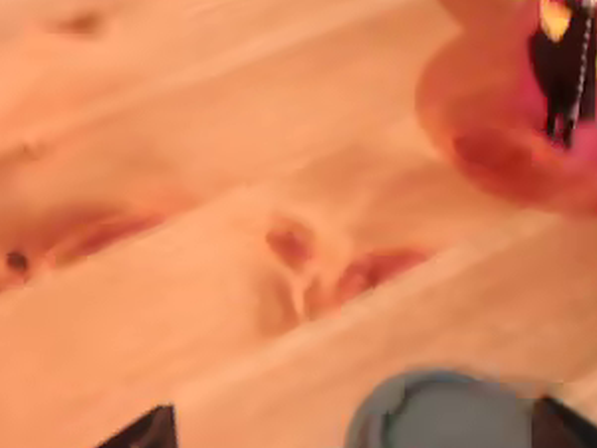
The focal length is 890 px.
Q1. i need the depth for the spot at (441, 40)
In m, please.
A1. About 0.291 m.

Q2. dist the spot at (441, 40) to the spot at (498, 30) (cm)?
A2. About 2.1 cm.

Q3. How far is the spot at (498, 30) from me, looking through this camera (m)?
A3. About 0.296 m.

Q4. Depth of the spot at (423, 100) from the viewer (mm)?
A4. About 273 mm.

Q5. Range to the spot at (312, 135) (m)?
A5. About 0.263 m.

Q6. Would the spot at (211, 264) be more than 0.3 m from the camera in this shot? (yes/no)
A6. No.

